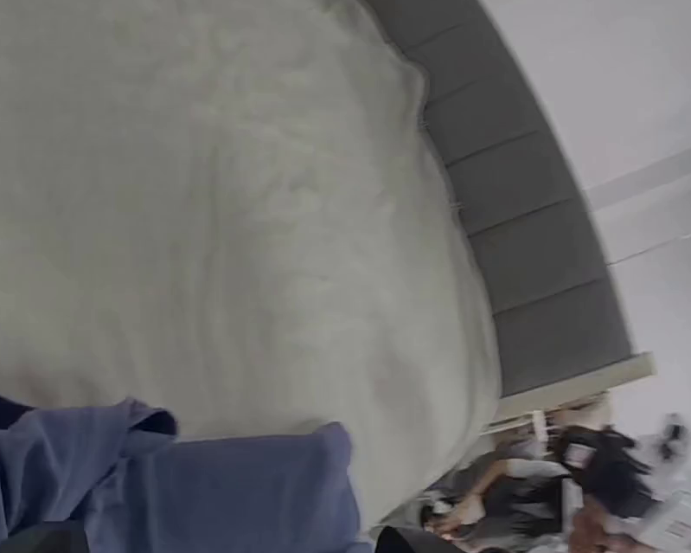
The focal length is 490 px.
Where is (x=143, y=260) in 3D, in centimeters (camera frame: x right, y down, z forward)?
(-11.0, -1.0, 25.4)

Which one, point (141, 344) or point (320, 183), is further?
point (320, 183)

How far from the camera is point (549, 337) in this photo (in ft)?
2.971

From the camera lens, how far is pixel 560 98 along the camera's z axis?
250.9 cm

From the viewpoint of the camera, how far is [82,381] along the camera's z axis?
0.193m

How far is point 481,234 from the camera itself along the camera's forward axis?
0.978 m

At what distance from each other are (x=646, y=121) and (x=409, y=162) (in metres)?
3.239

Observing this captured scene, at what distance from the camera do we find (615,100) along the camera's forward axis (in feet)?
8.792

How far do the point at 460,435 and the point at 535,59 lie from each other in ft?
6.324

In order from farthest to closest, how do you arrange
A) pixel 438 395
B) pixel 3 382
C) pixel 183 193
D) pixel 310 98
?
pixel 438 395
pixel 310 98
pixel 183 193
pixel 3 382

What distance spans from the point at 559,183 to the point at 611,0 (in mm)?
1427

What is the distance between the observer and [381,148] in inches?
31.13

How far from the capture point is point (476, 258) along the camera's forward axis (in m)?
0.976

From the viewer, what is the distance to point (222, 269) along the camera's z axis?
0.318 meters

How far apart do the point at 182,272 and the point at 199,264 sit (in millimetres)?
18

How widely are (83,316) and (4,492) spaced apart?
96 mm

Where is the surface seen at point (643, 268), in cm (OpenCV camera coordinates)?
(323.0, -15.0, 477.5)

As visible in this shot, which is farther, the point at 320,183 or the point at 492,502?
the point at 492,502

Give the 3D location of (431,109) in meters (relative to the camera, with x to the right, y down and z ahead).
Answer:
(0.200, -0.366, 1.050)

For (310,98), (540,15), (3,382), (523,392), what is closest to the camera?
(3,382)

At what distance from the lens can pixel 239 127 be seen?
0.403m

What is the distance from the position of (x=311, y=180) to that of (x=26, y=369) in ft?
1.239
